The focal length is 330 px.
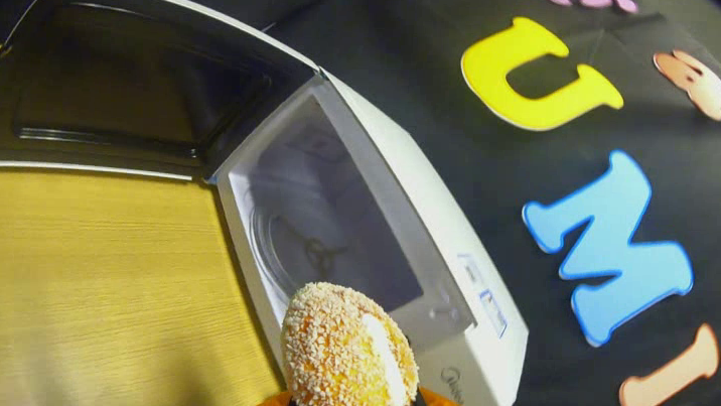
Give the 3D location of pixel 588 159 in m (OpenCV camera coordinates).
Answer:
(0.454, -0.124, 0.531)

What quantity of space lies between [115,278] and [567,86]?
838 mm

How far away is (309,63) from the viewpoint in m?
0.34

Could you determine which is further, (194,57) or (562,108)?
(562,108)

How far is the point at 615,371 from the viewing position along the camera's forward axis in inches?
16.56

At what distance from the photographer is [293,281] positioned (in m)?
0.38

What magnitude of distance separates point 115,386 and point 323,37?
2.775 feet

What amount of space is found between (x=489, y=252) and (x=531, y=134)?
0.29m

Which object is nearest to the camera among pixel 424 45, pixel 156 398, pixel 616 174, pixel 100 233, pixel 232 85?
pixel 156 398

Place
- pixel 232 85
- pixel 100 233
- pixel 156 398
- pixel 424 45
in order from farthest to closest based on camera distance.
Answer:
pixel 424 45
pixel 232 85
pixel 100 233
pixel 156 398

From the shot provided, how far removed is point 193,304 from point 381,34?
0.73 m

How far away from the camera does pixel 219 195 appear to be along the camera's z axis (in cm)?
43.9

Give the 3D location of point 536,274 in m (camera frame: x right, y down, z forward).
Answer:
(0.343, 0.142, 0.546)

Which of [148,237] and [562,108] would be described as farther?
[562,108]

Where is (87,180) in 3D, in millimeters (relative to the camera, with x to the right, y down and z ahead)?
(-310, -49, 273)

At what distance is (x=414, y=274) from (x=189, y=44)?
31.2 cm

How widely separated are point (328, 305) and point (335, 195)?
46.4 centimetres

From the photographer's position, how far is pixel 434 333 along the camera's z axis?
0.674 feet

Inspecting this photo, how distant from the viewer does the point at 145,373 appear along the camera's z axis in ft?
0.66

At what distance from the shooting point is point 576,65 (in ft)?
1.79

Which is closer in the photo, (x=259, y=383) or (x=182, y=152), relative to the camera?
(x=259, y=383)

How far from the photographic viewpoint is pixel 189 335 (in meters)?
0.27

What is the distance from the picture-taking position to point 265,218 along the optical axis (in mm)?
415
